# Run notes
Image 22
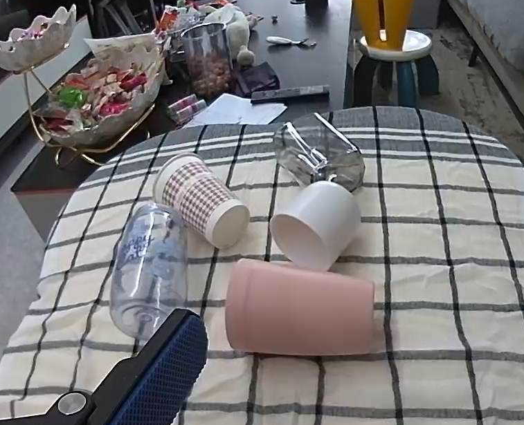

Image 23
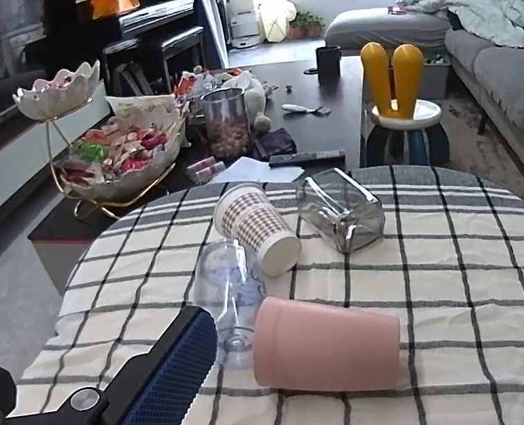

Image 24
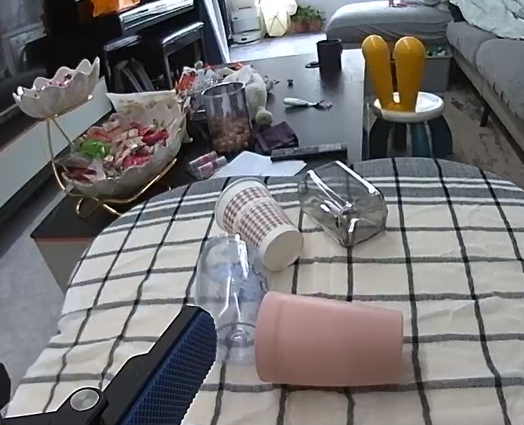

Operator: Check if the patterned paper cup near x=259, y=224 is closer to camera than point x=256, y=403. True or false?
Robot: False.
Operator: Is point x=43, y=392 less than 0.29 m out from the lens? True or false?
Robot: False.
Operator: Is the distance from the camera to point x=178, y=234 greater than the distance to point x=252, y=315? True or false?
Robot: True.
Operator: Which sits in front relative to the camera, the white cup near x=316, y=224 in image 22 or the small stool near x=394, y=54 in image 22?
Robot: The white cup.
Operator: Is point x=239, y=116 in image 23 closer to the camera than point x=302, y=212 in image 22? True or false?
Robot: False.
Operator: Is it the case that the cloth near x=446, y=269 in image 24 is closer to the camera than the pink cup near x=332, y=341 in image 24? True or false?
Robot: False.
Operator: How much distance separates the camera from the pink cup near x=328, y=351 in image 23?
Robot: Approximately 0.294 m.
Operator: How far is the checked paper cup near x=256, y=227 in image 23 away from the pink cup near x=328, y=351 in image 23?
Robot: Approximately 0.184 m.
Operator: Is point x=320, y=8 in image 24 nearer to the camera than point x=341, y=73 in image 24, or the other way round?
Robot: Point x=341, y=73 in image 24.
